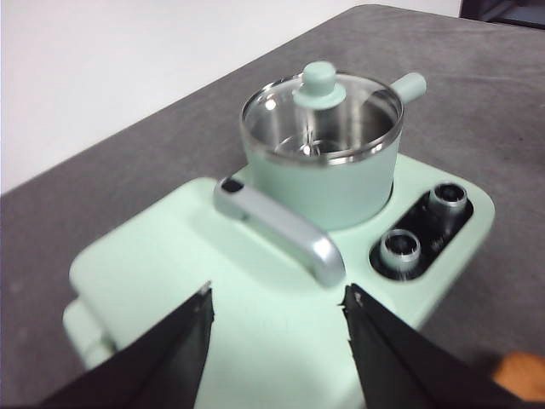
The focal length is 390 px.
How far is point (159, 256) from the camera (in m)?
0.342
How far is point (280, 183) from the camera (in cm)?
35.5
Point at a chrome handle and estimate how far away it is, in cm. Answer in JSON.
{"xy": [281, 231], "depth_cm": 29.7}
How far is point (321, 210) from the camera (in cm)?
35.9
